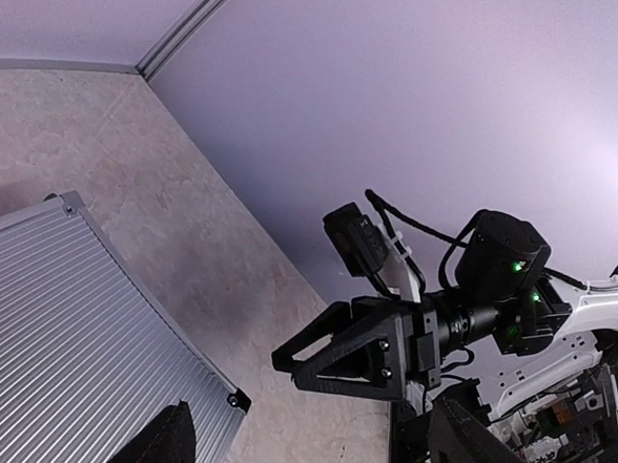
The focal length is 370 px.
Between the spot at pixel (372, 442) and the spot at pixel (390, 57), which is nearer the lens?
Closer: the spot at pixel (372, 442)

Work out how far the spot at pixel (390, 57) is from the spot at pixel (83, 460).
Approximately 625 mm.

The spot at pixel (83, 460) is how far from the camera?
Close to 132 mm.

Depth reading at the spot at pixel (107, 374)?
Its depth is about 176 mm.

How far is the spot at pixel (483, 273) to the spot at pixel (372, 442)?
Around 323 mm, point to point.

